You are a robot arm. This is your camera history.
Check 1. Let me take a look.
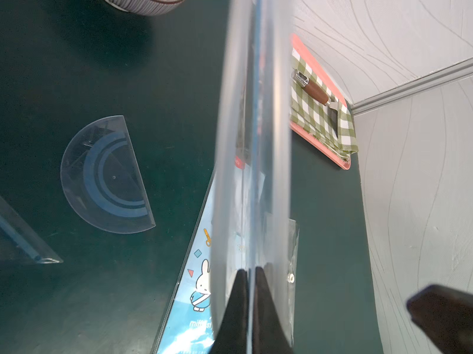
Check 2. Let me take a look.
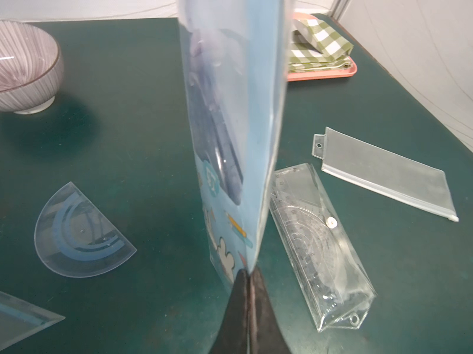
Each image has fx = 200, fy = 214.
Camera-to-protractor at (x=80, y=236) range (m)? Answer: 0.208m.
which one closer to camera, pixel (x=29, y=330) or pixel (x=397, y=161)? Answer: Pixel (x=29, y=330).
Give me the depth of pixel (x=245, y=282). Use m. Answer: 0.084m.
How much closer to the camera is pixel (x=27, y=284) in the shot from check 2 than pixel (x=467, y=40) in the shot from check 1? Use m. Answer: 0.246m.
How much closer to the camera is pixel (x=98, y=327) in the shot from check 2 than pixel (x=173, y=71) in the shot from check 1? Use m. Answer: 0.059m.
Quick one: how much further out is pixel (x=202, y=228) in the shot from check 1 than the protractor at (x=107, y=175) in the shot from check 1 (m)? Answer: 0.047m.
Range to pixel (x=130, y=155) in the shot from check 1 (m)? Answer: 0.196m.
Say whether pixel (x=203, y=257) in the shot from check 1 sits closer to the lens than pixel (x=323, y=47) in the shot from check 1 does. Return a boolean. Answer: True
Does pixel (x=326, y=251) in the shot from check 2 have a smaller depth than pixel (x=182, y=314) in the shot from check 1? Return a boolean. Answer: False
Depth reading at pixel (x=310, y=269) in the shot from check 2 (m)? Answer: 0.225m.
